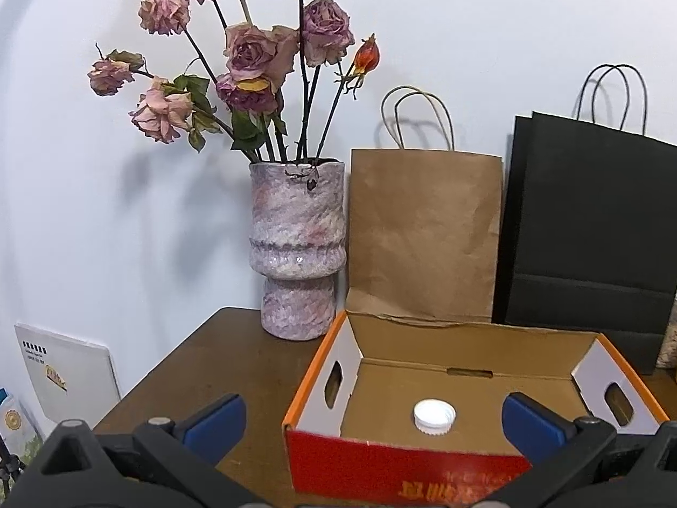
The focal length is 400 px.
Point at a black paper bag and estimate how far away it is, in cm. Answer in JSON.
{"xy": [597, 215], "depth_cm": 43.8}
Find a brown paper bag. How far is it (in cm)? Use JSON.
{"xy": [423, 208], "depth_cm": 51.5}
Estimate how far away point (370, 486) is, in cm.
28.4
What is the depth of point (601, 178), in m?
0.423
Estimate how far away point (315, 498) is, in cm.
29.6
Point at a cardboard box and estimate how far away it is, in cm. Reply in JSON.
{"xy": [363, 417], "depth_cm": 39.9}
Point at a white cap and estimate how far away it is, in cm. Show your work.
Pixel: (432, 415)
Edge pixels: (413, 416), (455, 416)
Size in the image = 455 - 413 = 42 px
Physical size ≈ 4.2 cm
Distance from the camera = focal length × physical size / size in the image = 400 × 4.2 / 42 = 40.0 cm
